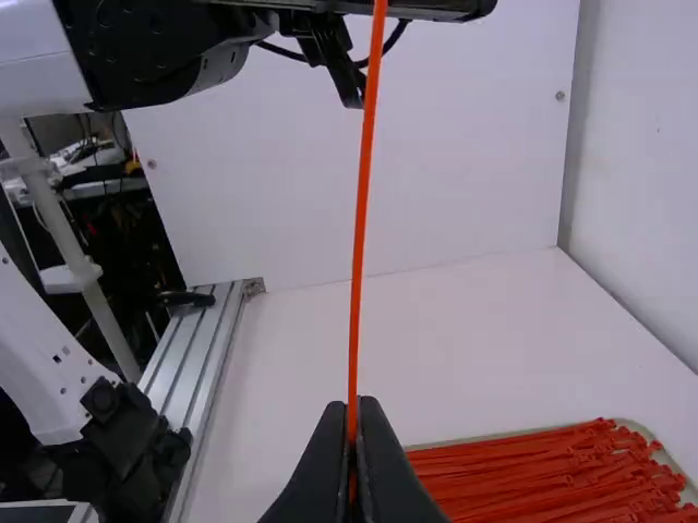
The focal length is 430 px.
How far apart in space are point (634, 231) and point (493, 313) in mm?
259

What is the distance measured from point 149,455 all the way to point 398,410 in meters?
0.306

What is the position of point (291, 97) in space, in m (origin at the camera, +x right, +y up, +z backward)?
(-0.099, 0.284, -0.717)

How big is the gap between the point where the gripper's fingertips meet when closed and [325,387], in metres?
0.560

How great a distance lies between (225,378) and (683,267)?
69.5cm

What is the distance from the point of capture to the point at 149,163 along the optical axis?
76.2 cm

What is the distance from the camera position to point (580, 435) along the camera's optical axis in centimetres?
49.6

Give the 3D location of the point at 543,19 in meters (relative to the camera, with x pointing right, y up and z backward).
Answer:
(0.314, 0.403, -0.688)

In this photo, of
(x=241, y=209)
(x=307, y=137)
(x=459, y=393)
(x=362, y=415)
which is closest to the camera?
(x=362, y=415)

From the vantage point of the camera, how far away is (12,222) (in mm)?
738

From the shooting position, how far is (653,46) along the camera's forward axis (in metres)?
0.595

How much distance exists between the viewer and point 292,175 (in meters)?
0.782

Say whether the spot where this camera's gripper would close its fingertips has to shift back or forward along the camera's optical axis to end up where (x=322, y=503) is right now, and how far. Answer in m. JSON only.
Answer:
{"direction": "back", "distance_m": 0.039}

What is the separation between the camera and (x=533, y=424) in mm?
529

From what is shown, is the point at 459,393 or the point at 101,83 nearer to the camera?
the point at 101,83

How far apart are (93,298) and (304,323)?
2.327ft

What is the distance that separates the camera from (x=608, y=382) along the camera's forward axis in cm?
57.0

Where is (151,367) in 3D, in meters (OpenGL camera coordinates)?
(-0.317, -0.161, -0.675)

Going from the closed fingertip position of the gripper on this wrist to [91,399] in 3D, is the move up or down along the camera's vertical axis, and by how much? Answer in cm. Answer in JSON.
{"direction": "down", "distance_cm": 8.1}

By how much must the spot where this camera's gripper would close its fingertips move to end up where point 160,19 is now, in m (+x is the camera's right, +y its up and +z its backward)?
(-0.081, 0.140, -0.084)

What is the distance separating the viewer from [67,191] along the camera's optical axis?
1583 millimetres

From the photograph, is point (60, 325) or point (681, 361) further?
point (681, 361)

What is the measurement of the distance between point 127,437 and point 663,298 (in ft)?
2.413

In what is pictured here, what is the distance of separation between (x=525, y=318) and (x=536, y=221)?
249 millimetres

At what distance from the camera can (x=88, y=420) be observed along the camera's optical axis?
1.199 ft

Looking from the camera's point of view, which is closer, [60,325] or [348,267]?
[60,325]

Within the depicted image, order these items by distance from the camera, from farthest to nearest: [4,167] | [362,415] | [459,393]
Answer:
1. [4,167]
2. [459,393]
3. [362,415]
